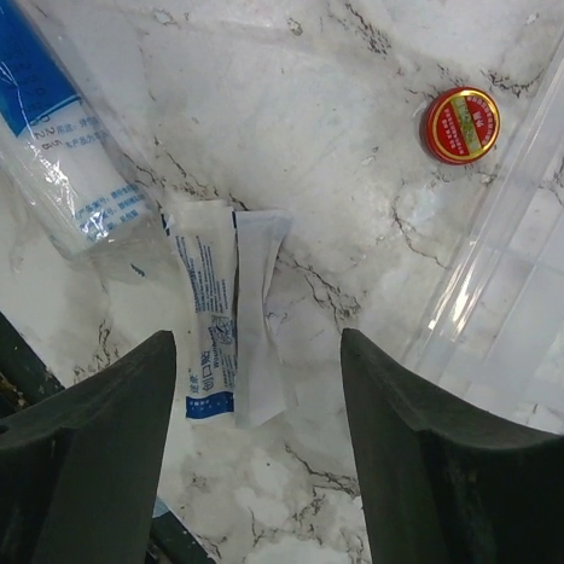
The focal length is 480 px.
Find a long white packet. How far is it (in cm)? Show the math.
Location: (261, 395)
Edges: (262, 423), (263, 212)
Apparent size = sqrt((263 - 262)^2 + (423 - 212)^2) = 211 px
True size: about 8.5 cm
Distance = focal length * true size / apparent size = 480 * 8.5 / 211 = 19.3 cm
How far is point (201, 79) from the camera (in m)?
0.162
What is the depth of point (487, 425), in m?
0.072
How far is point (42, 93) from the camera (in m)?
0.138
